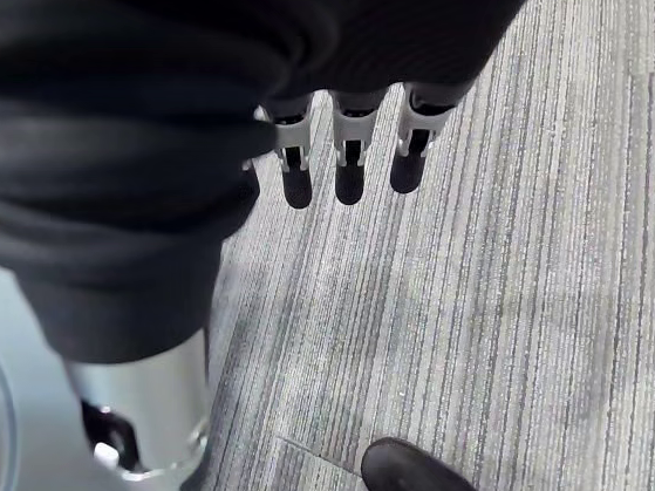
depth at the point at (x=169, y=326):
6.3 centimetres
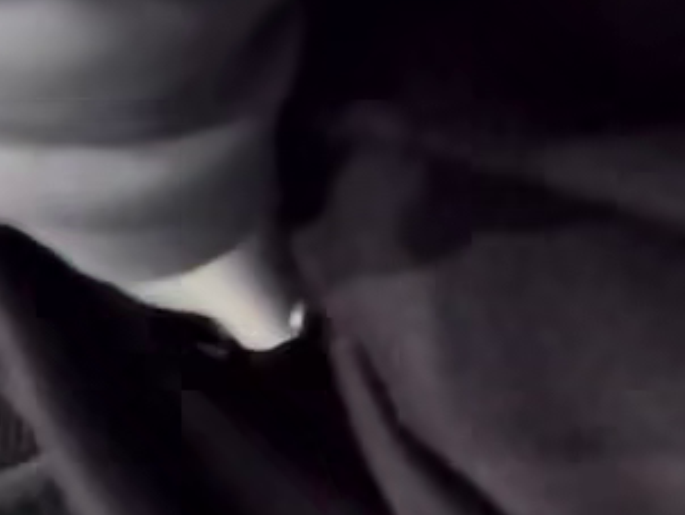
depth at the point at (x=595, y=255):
8.2 centimetres
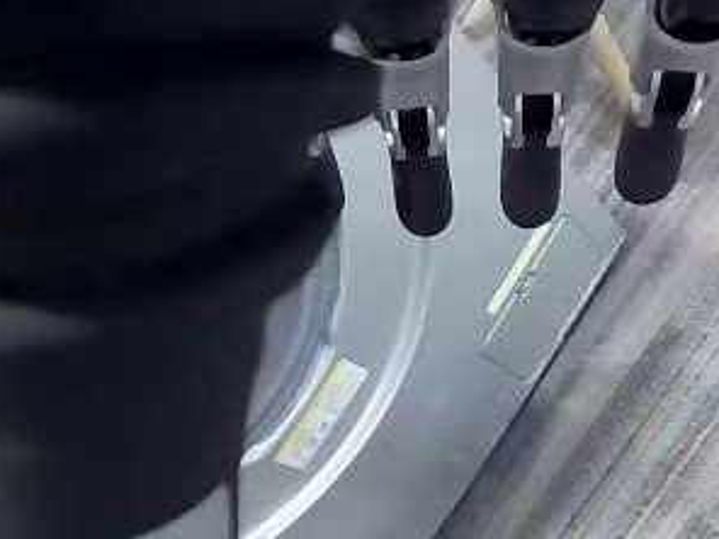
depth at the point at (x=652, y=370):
69.8 centimetres
